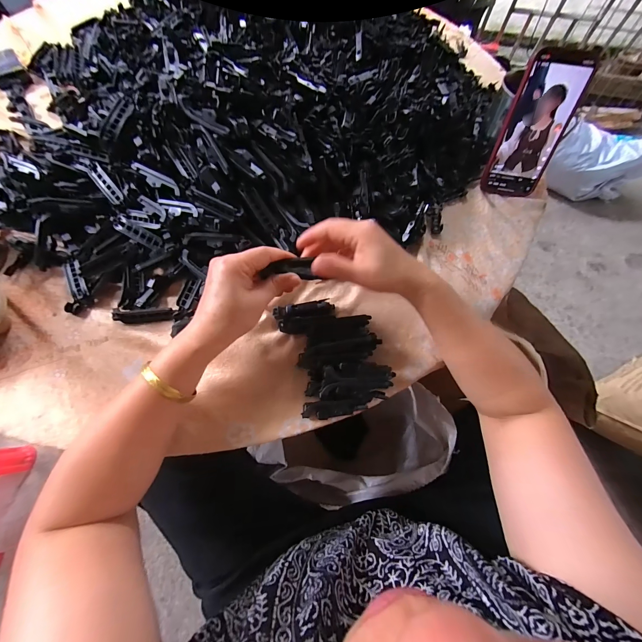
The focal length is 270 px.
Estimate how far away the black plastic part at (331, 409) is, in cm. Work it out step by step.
Edge pixels: (302, 411), (365, 409)
Actual size across the line of sight ≈ 6.8 cm
Size in the image = √((365 - 302)² + (411 - 409)²) = 63 px
Distance = focal length × actual size / size in the image = 270 × 6.8 / 63 = 29.1 cm
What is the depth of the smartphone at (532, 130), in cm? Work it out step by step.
Edge pixels: (572, 47), (497, 194)
Actual size across the line of sight ≈ 22.0 cm
Size in the image = √((572 - 497)² + (194 - 47)²) = 165 px
Distance = focal length × actual size / size in the image = 270 × 22.0 / 165 = 36.0 cm
